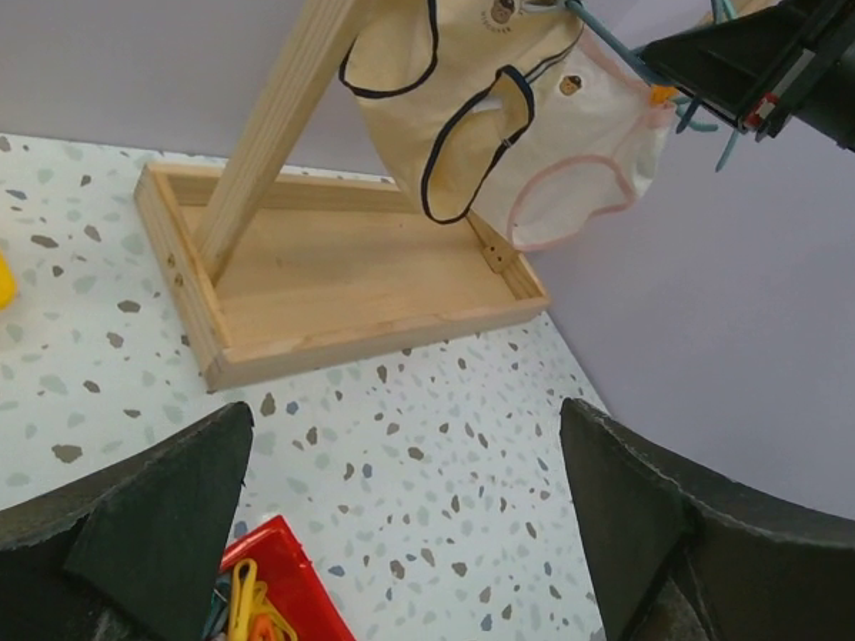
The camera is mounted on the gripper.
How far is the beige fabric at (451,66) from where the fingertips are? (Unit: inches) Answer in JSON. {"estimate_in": 15.7}
